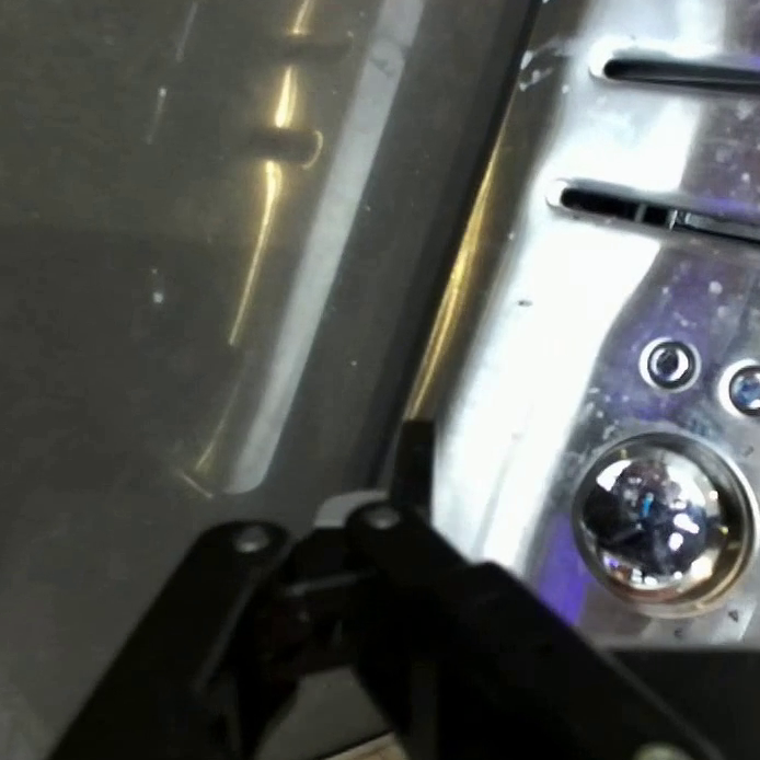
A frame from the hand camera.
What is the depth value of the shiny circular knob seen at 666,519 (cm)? Approximately 17.6 centimetres
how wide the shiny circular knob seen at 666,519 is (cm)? Approximately 3.8 centimetres
